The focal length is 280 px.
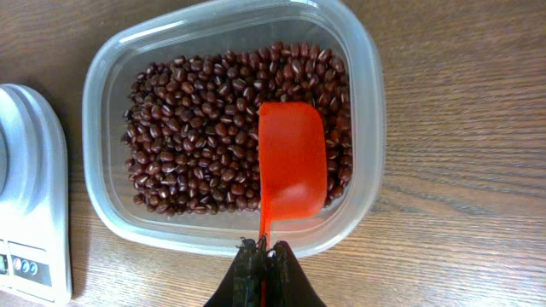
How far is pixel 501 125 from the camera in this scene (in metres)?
0.148

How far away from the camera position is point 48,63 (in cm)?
29.7

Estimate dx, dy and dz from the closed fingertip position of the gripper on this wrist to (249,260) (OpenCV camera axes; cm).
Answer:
(-0.6, -0.5, -1.9)

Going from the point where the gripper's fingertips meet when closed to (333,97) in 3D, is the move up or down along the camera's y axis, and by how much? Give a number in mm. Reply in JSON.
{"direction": "up", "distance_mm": 63}

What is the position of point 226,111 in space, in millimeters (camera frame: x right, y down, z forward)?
(-25, -23, 156)

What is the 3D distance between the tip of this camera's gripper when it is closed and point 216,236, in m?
0.045

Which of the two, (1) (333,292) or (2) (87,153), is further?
(1) (333,292)

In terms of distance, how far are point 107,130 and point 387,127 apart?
170 millimetres

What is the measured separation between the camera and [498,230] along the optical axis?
148 millimetres

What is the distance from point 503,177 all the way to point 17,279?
0.432 m

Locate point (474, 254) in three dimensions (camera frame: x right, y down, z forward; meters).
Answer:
(0.113, 0.056, 0.152)

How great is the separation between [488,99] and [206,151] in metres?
0.159

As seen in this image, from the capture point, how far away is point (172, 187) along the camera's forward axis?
0.162m

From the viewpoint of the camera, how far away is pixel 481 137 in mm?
152

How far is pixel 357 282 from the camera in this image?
0.176m

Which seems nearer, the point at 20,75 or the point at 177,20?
the point at 177,20

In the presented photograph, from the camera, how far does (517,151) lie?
0.146 metres

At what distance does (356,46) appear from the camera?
0.104 m

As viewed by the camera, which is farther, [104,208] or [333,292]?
[333,292]

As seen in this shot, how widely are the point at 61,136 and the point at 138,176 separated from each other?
0.164 meters

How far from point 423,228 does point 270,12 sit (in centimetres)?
14.6

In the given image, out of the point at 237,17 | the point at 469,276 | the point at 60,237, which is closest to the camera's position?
the point at 237,17

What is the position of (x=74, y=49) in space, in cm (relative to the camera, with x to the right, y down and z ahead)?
(-20.1, -10.6, 28.1)

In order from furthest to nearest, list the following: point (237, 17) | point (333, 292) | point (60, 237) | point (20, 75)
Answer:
point (20, 75) → point (60, 237) → point (333, 292) → point (237, 17)

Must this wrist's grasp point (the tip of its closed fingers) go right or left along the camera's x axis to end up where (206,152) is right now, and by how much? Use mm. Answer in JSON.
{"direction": "left", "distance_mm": 36}

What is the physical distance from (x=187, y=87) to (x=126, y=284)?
202 mm

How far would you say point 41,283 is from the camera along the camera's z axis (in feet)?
0.890
